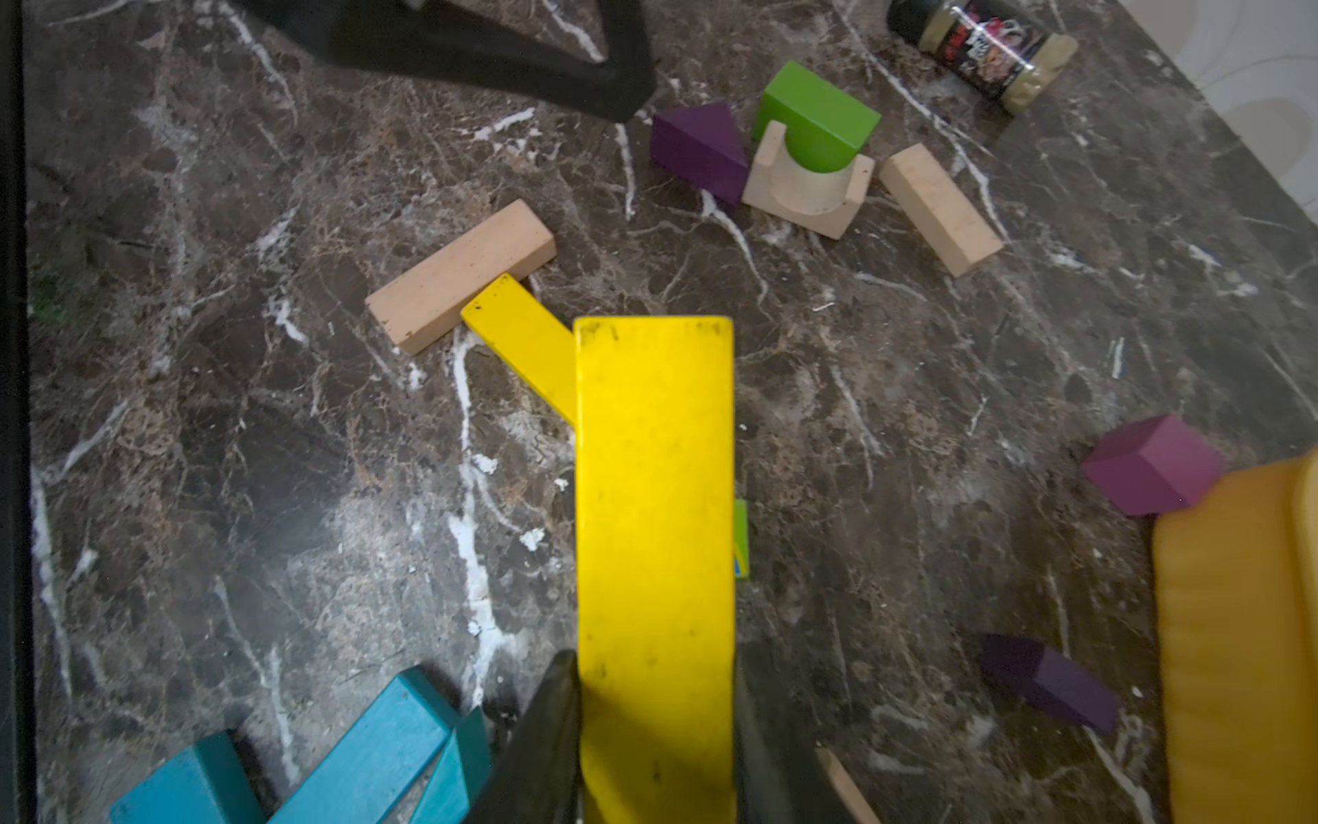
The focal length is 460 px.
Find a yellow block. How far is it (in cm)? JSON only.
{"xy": [656, 633], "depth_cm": 8.4}
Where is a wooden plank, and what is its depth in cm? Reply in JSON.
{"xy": [419, 304], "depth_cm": 21.6}
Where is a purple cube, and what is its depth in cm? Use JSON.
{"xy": [1155, 467], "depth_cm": 20.4}
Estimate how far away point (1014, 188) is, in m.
0.284
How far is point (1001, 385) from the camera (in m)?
0.244
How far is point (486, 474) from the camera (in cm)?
21.0
